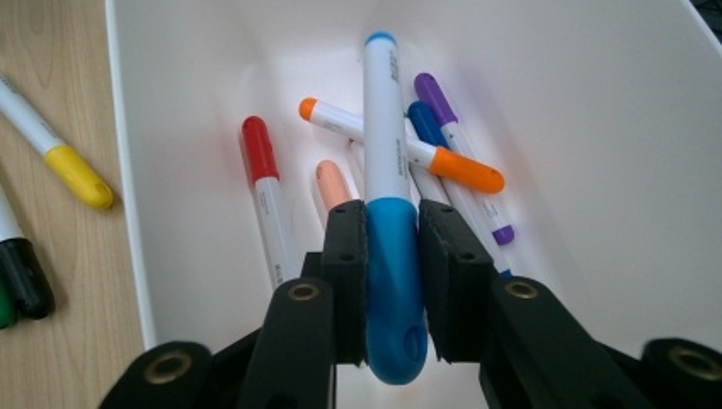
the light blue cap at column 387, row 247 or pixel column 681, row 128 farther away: Pixel column 681, row 128.
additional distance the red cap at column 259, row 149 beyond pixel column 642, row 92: 8.8 cm.
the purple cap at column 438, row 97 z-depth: 26.2 cm.
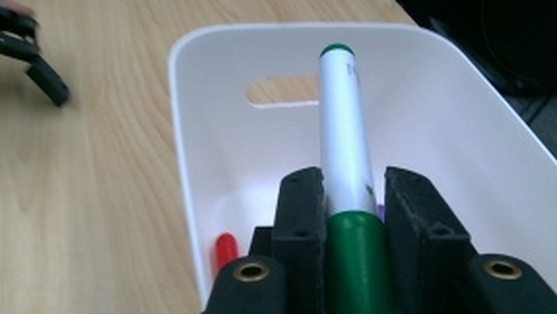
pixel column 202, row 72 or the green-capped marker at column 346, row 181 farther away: Pixel column 202, row 72.
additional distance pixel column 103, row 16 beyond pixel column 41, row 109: 10.1 cm.
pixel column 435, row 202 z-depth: 8.0 cm.
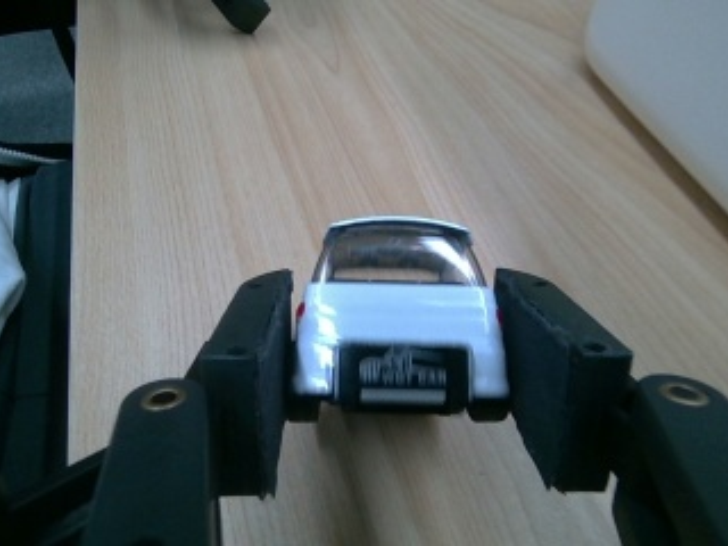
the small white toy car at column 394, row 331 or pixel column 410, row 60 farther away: Pixel column 410, row 60.
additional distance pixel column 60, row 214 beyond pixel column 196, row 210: 8.8 cm.
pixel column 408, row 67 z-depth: 25.0 cm.
